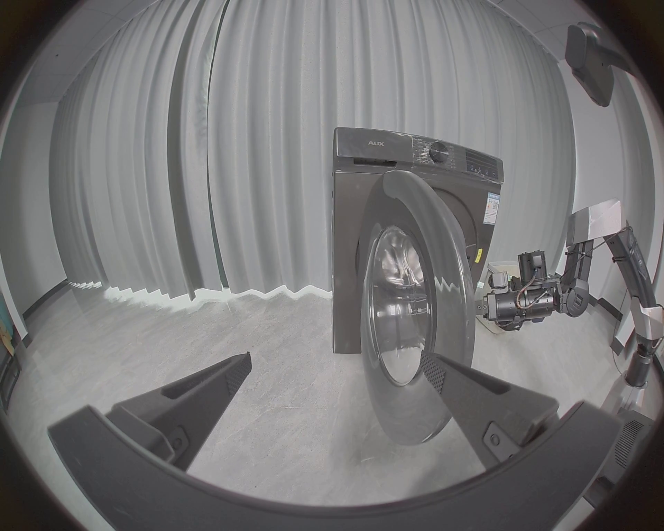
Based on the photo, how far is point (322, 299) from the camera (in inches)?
45.67

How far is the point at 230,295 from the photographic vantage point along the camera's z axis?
3.751 ft

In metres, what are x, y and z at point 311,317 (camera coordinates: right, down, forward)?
(-0.114, 0.291, 0.989)

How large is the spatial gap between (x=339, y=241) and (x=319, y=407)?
0.569 m

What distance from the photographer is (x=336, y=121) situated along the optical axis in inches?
31.36

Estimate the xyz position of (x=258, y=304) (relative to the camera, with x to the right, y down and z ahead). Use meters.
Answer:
(-0.466, 0.246, 1.089)

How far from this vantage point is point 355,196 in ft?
1.576

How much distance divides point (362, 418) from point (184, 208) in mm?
1335

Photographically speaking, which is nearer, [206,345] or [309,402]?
[309,402]

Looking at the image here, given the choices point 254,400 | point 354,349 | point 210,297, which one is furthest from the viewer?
point 210,297

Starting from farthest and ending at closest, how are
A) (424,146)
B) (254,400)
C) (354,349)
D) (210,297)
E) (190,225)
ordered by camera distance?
(210,297) → (190,225) → (354,349) → (254,400) → (424,146)

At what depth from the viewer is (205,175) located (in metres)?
0.828

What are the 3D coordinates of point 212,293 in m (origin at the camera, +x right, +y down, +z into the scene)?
(-0.836, 0.199, 1.123)

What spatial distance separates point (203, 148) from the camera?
0.767 m

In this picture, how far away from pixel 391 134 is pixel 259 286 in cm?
108.3

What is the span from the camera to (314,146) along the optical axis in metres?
0.836

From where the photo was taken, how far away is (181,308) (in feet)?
3.207

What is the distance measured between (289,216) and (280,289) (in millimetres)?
518

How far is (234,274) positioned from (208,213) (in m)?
0.420

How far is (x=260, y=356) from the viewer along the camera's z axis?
72.2 cm

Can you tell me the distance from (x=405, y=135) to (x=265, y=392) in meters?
0.963

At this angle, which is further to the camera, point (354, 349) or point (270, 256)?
point (270, 256)
